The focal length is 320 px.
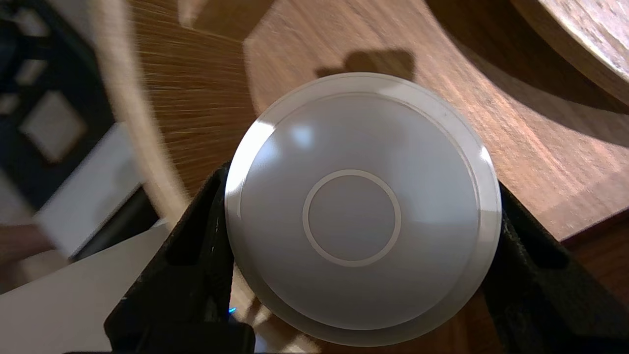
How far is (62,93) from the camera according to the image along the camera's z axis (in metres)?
0.297

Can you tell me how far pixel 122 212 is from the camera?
0.945 ft

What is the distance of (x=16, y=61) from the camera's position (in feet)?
1.033

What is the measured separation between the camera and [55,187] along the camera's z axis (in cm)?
31.6

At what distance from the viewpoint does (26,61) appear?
310 mm

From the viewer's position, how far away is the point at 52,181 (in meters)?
0.317
